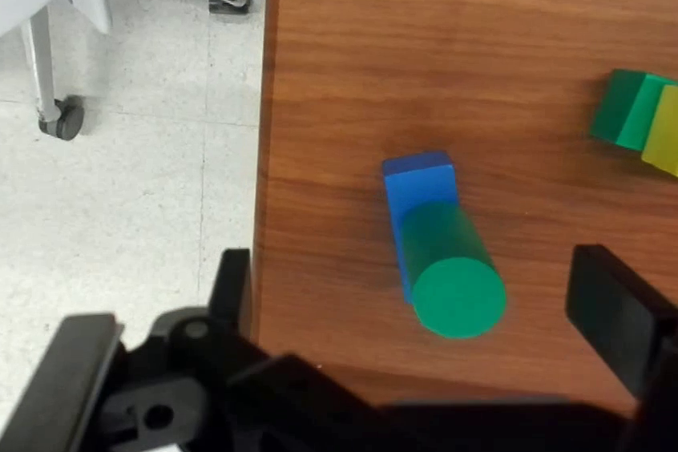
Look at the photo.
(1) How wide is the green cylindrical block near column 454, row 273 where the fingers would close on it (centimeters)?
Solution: 2.7 centimeters.
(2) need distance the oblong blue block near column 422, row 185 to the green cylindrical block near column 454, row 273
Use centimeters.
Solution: 6.3 centimeters.
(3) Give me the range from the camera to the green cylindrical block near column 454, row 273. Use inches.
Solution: 7.2 inches.
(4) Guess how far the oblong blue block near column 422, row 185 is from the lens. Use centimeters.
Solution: 23.8 centimeters.
